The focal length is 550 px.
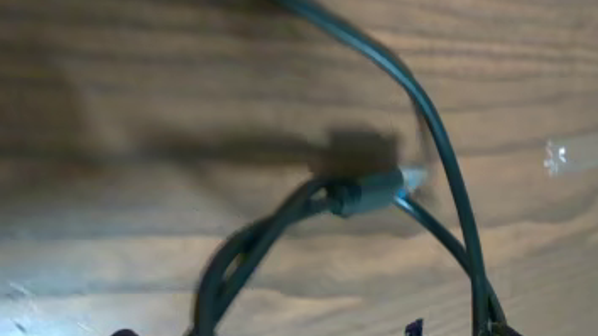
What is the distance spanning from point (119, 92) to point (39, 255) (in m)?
0.042

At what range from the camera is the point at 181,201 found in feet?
0.470

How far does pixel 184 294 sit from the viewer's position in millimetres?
148

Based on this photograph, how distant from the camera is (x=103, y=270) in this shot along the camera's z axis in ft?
0.443

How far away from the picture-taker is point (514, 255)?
8.99 inches

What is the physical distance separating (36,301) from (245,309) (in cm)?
5.6

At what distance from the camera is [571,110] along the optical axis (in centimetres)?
23.5

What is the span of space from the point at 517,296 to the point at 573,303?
49mm

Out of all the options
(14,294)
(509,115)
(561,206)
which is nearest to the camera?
(14,294)

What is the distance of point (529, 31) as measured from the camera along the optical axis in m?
0.210

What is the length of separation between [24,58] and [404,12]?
0.364ft

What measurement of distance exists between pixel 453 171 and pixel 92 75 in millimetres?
124

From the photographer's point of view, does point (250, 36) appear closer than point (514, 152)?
Yes

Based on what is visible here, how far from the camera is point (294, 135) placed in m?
0.159

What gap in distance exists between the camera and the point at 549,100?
224 mm

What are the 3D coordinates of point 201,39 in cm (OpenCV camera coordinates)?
(-2.4, -3.2, 13.9)

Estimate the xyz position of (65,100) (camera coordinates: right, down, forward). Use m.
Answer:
(-0.052, -0.015, 0.124)

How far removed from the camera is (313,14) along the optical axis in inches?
6.07

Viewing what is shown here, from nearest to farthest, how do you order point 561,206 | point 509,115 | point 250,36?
1. point 250,36
2. point 509,115
3. point 561,206

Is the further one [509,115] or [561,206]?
[561,206]

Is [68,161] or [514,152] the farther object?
[514,152]

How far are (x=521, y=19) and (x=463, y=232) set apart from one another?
0.084 m

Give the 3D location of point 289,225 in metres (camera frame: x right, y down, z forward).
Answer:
(-0.003, 0.017, 0.163)
